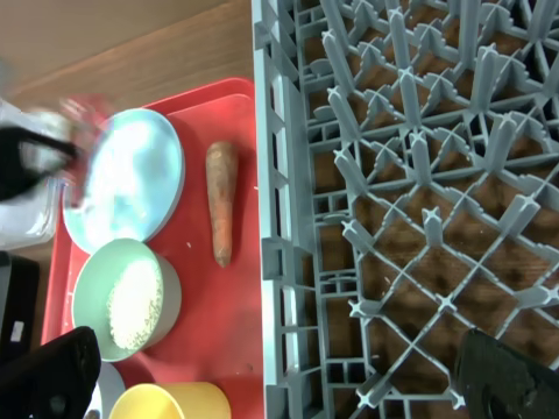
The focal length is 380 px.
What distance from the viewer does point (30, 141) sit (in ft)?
1.086

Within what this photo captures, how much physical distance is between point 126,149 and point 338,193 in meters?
0.288

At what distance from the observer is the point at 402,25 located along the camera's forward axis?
0.954 feet

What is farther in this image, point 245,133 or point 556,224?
point 245,133

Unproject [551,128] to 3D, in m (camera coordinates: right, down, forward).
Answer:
(0.210, -0.063, 0.290)

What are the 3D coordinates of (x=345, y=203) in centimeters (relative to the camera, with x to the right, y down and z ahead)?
(5.9, -0.6, 34.2)

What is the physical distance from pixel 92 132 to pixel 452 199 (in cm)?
34.9

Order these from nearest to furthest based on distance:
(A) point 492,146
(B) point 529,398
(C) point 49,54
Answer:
1. (B) point 529,398
2. (A) point 492,146
3. (C) point 49,54

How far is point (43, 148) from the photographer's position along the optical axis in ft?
1.134

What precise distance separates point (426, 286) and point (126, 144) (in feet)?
1.267

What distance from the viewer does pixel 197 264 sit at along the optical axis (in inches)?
15.55

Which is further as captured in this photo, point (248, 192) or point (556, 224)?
point (248, 192)

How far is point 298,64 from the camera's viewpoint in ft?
1.266

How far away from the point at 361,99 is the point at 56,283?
0.415 meters

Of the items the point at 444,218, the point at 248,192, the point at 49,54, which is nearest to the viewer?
the point at 444,218

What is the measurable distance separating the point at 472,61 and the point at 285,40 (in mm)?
169

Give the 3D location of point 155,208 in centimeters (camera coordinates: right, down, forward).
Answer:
(-14.0, -0.1, 42.7)

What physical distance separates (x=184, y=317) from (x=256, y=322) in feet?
0.270

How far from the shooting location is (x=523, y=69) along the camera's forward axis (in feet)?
0.967

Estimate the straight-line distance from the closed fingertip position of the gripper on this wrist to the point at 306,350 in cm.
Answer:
21.6

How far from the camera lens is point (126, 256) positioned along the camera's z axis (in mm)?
404

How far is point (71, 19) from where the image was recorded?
502mm

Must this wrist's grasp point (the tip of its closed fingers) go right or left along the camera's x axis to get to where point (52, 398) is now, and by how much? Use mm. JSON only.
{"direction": "left", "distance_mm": 46}

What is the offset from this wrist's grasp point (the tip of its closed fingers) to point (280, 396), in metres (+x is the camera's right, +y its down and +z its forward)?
(0.001, 0.086, 0.149)

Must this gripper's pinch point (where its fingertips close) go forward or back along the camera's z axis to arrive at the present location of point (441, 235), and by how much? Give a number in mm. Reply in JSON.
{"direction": "forward", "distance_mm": 181}

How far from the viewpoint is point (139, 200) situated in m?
0.446

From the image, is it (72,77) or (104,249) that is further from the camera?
(72,77)
